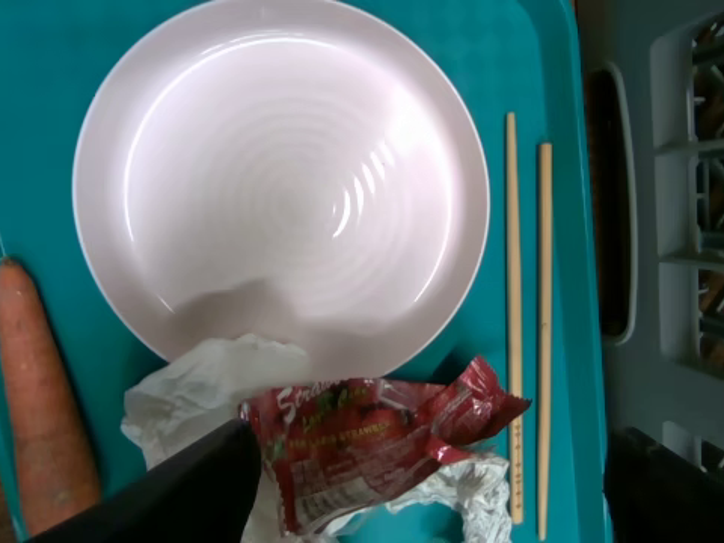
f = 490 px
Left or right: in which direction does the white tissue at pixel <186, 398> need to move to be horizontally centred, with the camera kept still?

right

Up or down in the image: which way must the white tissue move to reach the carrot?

down

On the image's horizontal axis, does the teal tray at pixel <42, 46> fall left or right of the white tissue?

left

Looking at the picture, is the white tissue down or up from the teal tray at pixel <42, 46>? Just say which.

down

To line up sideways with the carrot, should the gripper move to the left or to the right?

left

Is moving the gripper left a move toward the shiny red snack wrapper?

Yep.

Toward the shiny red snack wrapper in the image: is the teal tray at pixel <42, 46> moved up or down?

down

